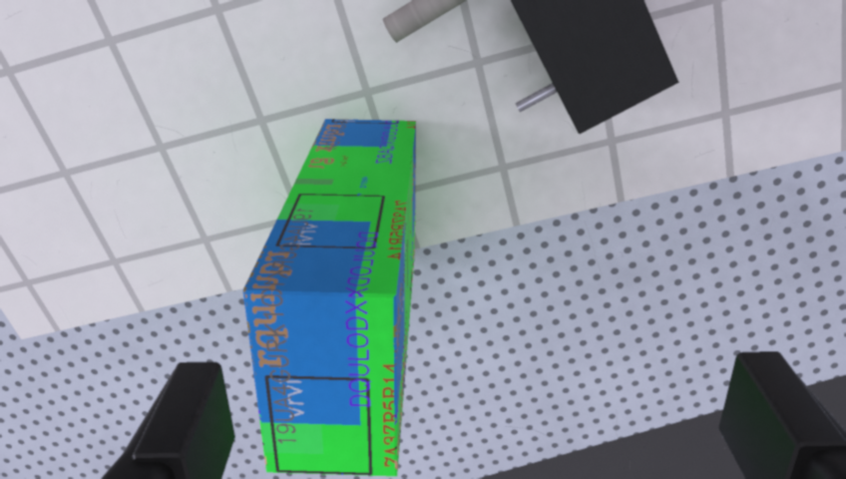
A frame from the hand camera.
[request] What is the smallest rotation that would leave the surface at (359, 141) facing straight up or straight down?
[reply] 90 degrees
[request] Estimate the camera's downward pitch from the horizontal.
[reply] 62 degrees
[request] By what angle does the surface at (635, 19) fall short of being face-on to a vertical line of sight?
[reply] 0 degrees
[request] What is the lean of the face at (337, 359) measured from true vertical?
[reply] 90 degrees
